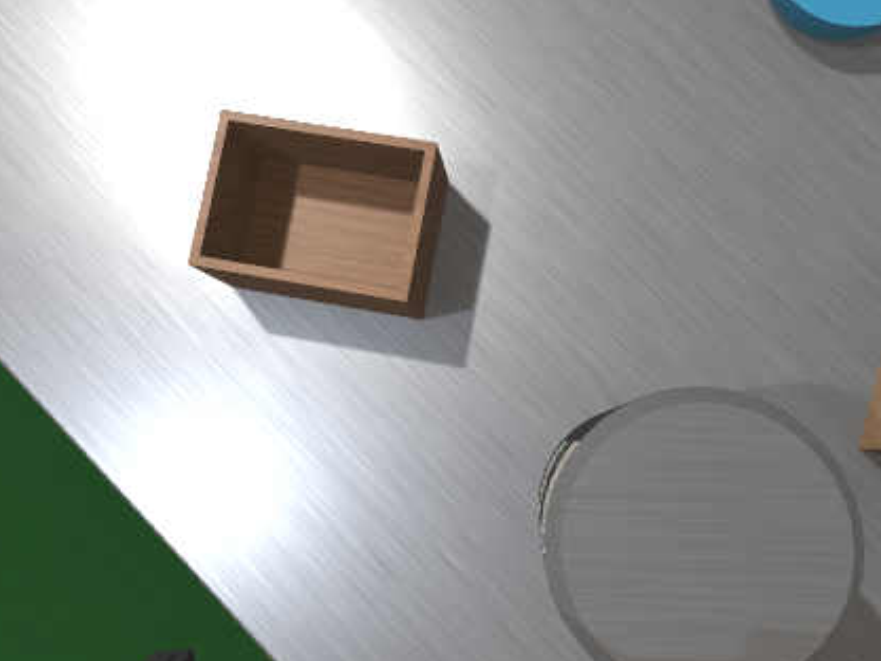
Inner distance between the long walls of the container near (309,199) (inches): 2
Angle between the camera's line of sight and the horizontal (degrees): 79
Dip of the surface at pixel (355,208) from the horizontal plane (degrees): 0
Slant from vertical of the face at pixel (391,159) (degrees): 0
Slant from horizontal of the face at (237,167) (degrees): 90
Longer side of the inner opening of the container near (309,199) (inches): 3
